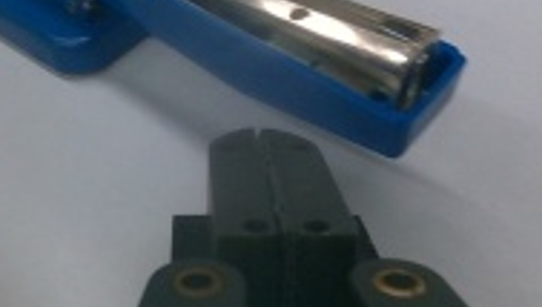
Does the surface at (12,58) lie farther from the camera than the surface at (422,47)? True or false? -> True.
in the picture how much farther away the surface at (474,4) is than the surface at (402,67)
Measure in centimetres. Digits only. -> 7
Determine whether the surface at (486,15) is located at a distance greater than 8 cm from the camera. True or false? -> True.
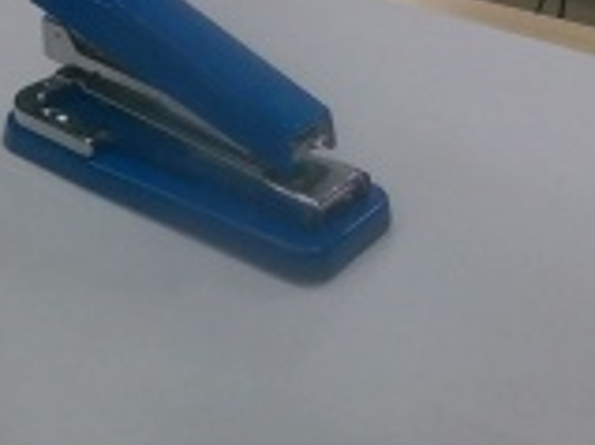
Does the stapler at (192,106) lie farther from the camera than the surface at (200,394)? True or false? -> True.
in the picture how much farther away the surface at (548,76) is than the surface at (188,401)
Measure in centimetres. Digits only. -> 18
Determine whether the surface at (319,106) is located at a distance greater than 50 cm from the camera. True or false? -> False.
